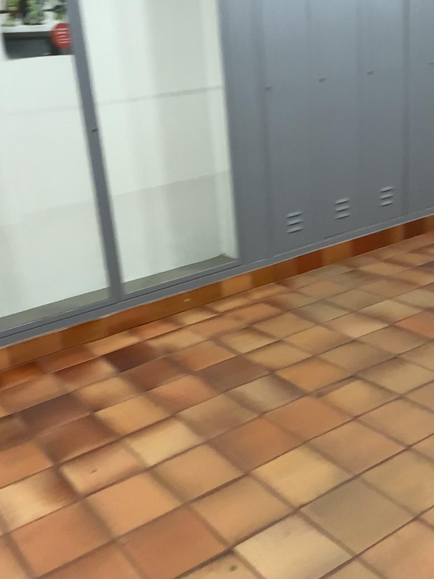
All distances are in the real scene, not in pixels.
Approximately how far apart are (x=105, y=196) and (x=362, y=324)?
154 cm

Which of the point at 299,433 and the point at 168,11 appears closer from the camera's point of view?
the point at 299,433

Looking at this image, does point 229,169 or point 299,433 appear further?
point 229,169

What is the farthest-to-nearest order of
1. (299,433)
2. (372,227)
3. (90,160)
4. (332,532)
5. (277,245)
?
(372,227), (277,245), (90,160), (299,433), (332,532)

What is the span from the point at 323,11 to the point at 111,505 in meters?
3.06

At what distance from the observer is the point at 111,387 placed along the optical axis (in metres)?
2.87

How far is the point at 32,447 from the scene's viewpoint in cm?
247

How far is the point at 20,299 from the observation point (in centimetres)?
354

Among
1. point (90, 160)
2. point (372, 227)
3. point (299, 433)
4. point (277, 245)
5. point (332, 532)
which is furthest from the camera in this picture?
point (372, 227)

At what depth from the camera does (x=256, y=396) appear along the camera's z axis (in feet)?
8.78

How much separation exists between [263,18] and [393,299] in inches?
68.0

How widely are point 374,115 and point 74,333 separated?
7.94ft

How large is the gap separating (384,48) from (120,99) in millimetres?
1782

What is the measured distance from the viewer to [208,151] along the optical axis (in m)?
3.97

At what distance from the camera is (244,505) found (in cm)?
205

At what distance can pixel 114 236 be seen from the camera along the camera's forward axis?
3.66 m

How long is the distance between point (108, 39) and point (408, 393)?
241 cm

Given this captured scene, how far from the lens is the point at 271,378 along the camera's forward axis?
2.81 meters

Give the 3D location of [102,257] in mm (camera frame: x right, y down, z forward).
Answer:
(-645, -181, 3590)

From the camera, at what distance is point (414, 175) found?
4572 mm

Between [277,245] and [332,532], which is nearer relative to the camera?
[332,532]

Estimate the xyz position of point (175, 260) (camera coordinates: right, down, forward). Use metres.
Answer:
(-0.26, -0.18, 3.99)

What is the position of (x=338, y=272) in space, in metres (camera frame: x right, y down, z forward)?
(0.75, -0.11, 3.99)
